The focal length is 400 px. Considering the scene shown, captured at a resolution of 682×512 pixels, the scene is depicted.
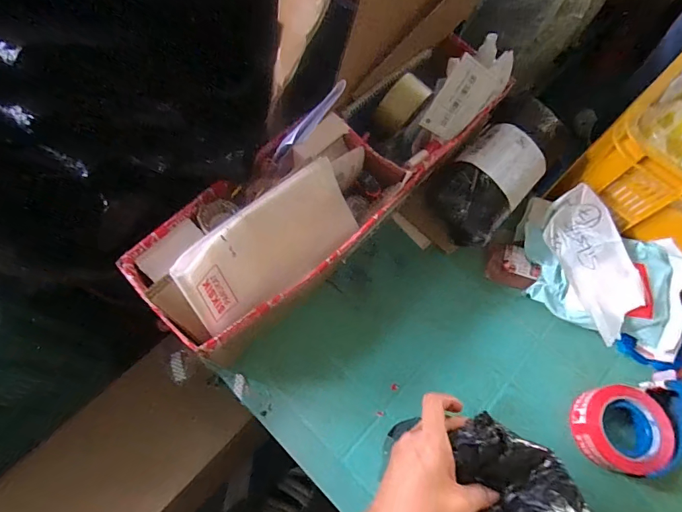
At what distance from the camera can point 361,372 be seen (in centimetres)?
59.6

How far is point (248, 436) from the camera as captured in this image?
1096 millimetres

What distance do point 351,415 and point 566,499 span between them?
28.6cm

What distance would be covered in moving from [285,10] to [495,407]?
0.602 metres

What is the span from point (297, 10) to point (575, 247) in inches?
21.07

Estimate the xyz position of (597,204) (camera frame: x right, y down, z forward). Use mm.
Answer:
(404, -82, 623)

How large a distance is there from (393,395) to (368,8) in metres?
0.523

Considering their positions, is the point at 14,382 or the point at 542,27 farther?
the point at 542,27

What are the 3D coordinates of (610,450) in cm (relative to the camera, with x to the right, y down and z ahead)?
(35.9, 25.9, 52.8)

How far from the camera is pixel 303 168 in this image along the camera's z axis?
486mm

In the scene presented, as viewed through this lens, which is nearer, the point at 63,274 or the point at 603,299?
the point at 63,274

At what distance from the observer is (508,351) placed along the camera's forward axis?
2.029 feet

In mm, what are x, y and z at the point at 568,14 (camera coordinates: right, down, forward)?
(618, -657, 1077)

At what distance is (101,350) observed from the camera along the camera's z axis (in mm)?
621

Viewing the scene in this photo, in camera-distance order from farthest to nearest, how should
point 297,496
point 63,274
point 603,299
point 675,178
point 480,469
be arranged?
point 297,496 → point 603,299 → point 675,178 → point 63,274 → point 480,469

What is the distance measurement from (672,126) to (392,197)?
0.462 m

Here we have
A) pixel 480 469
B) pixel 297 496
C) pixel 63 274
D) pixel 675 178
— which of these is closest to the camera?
pixel 480 469

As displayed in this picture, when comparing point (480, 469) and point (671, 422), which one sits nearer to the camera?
point (480, 469)

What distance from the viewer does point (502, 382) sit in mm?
597

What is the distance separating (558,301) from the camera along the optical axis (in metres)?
0.625

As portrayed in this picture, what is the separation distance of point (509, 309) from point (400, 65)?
41.9 cm

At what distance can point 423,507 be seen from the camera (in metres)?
0.312

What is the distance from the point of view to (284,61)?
1.596 ft
